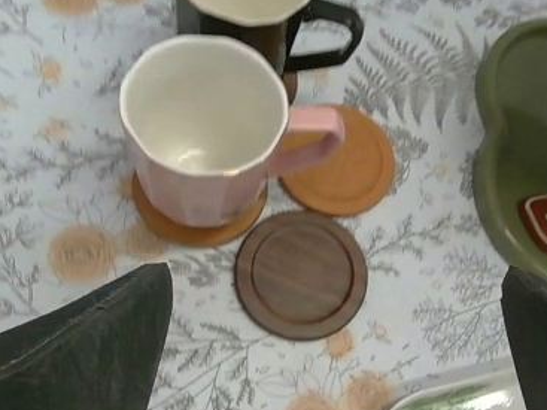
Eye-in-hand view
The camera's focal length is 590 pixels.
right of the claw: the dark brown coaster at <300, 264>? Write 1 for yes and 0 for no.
0
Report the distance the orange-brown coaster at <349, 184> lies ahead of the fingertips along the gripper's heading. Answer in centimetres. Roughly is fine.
approximately 20 cm
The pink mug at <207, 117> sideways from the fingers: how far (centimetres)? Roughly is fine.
8 cm left
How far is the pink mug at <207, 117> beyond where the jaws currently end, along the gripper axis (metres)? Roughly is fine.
approximately 0.19 m
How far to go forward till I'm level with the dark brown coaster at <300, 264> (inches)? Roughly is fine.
approximately 6 in
